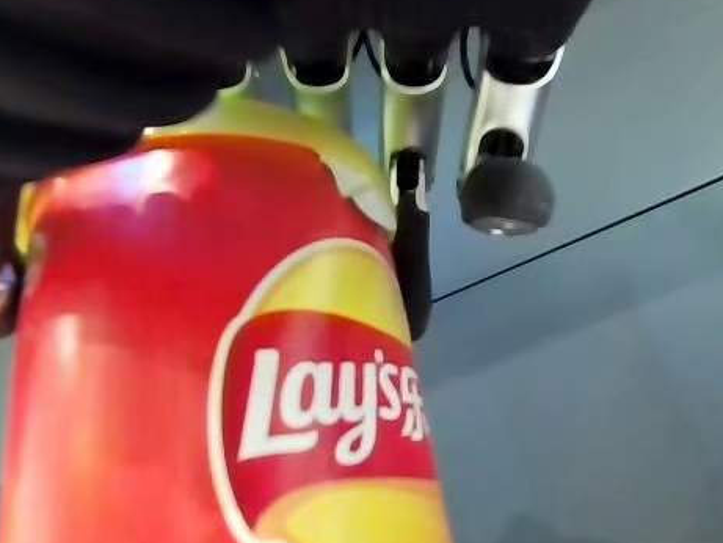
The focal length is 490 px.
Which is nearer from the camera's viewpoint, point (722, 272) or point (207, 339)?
point (207, 339)

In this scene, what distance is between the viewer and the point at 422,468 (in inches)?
3.20

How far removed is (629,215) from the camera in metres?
0.26

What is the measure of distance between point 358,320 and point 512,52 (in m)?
0.06

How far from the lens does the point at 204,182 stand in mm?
81

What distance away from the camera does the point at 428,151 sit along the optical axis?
140mm

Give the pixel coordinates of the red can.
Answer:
[245, 440]

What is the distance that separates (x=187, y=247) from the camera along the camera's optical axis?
0.08 m

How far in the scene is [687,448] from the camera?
0.24 meters

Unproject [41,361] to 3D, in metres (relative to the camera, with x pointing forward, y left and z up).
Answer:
(0.076, 0.049, -0.014)

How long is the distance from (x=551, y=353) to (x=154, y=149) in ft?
0.79

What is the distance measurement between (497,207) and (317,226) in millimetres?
43

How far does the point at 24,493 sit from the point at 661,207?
0.934ft

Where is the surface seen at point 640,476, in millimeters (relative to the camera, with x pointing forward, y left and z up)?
(249, -141, -103)

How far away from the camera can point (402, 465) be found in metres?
0.08

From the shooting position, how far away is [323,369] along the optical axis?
0.249 feet

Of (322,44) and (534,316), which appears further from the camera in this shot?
(534,316)

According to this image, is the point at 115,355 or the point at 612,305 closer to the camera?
the point at 115,355
